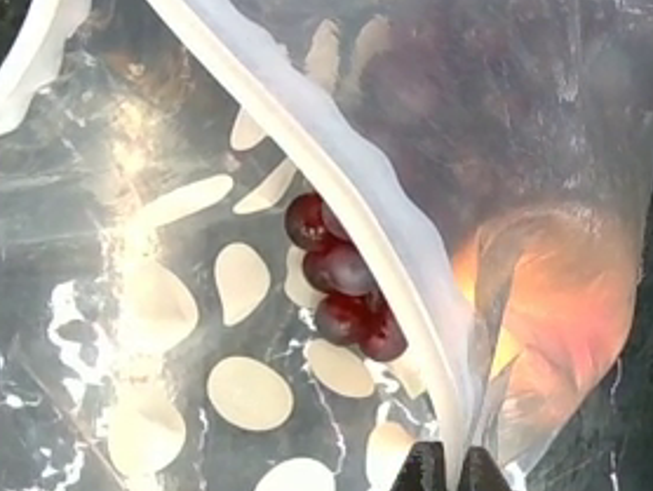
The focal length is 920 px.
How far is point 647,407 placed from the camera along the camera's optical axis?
14.49 inches

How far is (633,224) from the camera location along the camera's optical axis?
35.1 cm

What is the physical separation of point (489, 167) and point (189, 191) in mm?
116

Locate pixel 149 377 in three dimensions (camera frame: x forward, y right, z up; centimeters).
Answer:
(38.6, -7.2, -5.4)

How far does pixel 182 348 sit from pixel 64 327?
0.049 metres

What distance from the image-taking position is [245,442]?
0.387m

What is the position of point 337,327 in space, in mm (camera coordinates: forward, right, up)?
(348, 4, -31)

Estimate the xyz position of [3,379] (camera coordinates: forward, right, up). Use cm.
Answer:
(40.2, -13.3, -5.7)

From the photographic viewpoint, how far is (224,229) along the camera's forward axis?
0.369 m

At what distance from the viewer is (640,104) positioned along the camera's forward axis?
34.3 cm

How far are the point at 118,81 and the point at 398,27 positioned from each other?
107 mm

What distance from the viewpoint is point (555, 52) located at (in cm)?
34.1

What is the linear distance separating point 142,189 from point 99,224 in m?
0.023

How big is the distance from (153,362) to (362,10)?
0.162 meters

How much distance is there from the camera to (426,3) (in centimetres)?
34.3

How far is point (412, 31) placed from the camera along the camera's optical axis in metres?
0.344

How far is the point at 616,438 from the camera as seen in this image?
373mm
